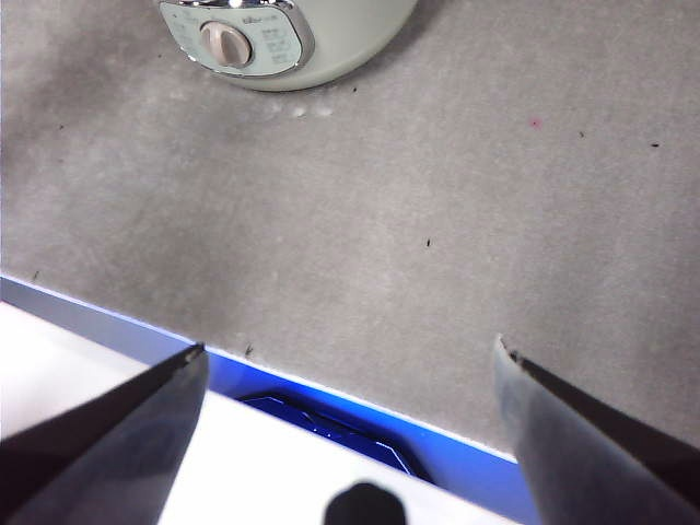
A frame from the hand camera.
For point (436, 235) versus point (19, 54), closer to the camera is point (436, 235).
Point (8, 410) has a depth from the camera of 39.9cm.
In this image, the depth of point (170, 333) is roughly 39.5cm.
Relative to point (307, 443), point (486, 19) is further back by 9.2cm.
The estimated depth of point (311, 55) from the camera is 38.8cm.
